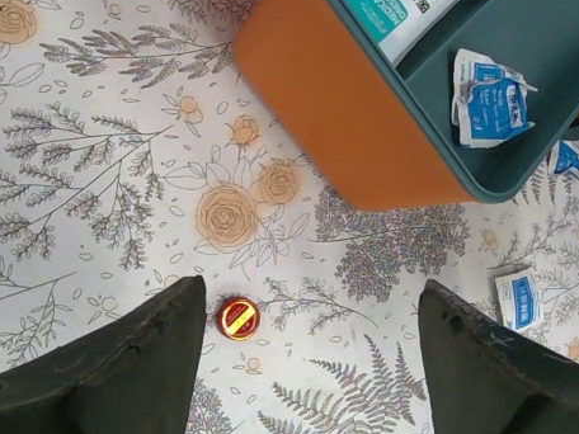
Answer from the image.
Operator: xyz of the small blue-and-white packet relative to the camera, in inches, axes x forward, y left, z up.
Robot: (11.4, -3.7, 2.4)
